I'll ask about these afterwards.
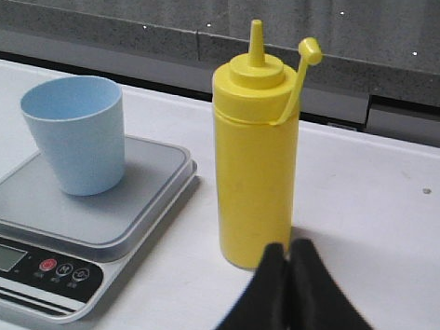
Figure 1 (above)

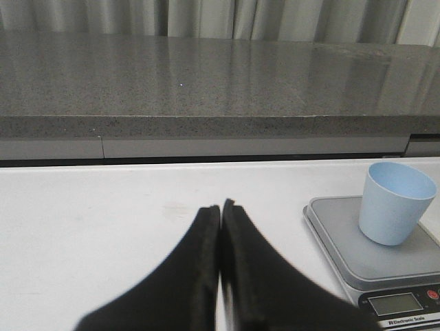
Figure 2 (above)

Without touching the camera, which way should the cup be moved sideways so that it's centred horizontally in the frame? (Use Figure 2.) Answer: left
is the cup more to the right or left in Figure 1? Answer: left
